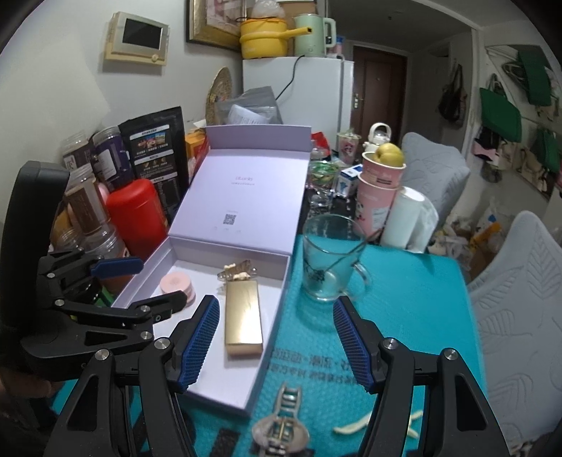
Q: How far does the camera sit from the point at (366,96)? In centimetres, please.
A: 294.9 cm, roughly.
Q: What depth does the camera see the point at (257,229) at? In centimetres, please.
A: Roughly 34.3 cm.
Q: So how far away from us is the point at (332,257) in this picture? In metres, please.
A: 0.257 m or so.
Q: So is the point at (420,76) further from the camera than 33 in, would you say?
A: Yes
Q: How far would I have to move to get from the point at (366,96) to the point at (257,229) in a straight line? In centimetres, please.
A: 366.2 cm or so.
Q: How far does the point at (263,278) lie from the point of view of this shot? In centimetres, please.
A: It's about 35.3 cm away.
